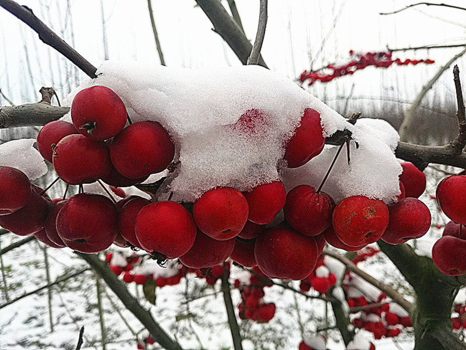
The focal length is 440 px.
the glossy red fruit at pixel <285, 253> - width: 27mm
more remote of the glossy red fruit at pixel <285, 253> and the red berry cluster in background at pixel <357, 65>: the red berry cluster in background
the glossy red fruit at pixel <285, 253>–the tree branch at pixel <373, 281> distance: 256mm
